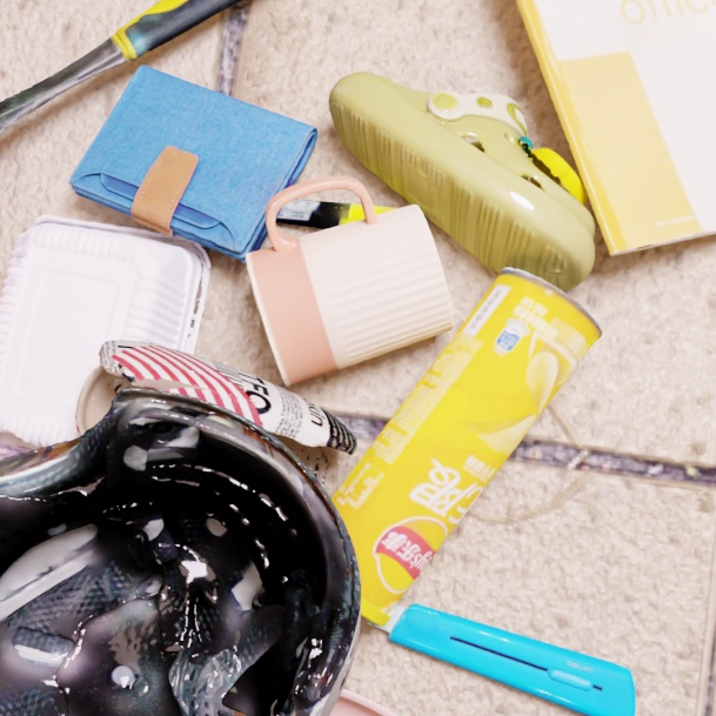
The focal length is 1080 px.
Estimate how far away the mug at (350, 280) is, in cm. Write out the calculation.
Edges: (315, 178), (372, 359)
Actual size across the view ~ 11.2 cm
Size in pixels = sqrt((372 - 315)**2 + (359 - 178)**2) = 190 px
Distance = focal length * actual size / size in pixels = 1080 * 11.2 / 190 = 63.7 cm
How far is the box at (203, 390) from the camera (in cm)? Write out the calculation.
Edges: (76, 411), (354, 434)
Actual size across the view ~ 16.5 cm
Size in pixels = sqrt((354 - 76)**2 + (434 - 411)**2) = 279 px
Distance = focal length * actual size / size in pixels = 1080 * 16.5 / 279 = 63.9 cm
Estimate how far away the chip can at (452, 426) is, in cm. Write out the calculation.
Edges: (584, 309), (361, 611)
Actual size across the view ~ 21.9 cm
Size in pixels = sqrt((584 - 361)**2 + (611 - 309)**2) = 375 px
Distance = focal length * actual size / size in pixels = 1080 * 21.9 / 375 = 63.1 cm
